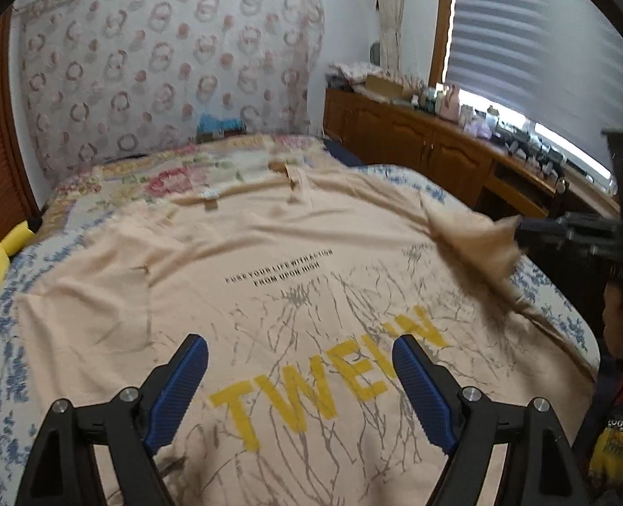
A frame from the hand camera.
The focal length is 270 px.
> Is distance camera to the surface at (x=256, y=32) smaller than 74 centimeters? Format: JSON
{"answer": false}
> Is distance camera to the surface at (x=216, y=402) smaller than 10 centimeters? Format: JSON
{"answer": false}
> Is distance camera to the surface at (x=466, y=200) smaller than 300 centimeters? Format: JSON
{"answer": true}
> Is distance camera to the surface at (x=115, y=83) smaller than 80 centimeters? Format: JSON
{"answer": false}
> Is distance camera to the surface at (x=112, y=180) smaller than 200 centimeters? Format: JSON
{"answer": true}
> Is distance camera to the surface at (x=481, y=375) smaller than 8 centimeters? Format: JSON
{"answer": false}
